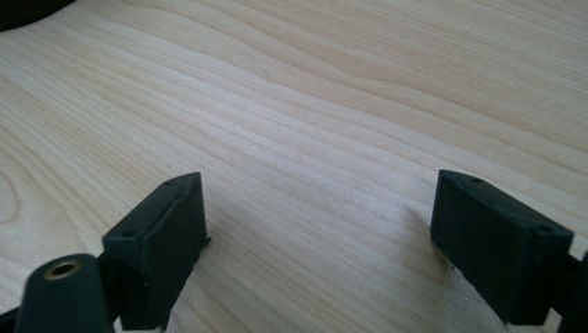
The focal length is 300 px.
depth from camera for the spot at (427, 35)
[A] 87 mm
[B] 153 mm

[B]

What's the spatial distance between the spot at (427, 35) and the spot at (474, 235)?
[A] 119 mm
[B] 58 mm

[A]

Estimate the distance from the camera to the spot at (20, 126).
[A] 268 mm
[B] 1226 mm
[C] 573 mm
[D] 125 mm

[D]

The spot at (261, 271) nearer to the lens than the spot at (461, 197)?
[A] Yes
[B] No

[B]

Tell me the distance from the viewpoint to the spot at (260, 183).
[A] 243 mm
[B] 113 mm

[B]

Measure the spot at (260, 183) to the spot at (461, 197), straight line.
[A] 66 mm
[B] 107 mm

[A]

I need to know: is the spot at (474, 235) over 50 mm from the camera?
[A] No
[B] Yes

[B]

